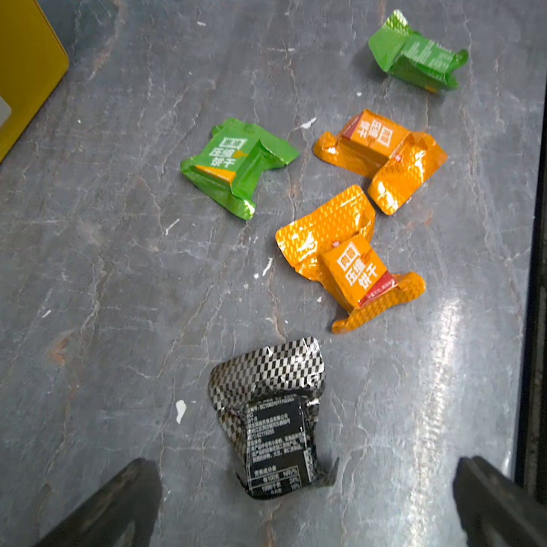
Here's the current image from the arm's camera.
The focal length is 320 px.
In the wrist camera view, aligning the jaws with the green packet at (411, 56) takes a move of 9.1 cm right and 13.0 cm up.
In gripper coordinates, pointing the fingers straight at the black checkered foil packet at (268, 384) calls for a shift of 2.0 cm left and 3.7 cm down.
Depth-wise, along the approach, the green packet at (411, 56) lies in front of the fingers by 26.3 cm.
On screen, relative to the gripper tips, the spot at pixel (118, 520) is lower.
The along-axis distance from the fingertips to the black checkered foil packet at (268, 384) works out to 7.5 cm.
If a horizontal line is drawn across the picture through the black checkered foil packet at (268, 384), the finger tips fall below it.
